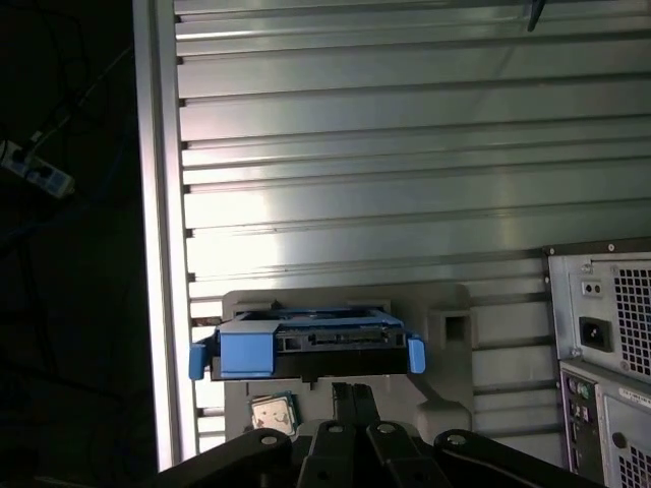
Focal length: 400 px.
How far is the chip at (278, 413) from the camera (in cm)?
33.9
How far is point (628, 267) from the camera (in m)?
0.283
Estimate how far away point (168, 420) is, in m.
0.348
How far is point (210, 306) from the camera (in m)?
0.356
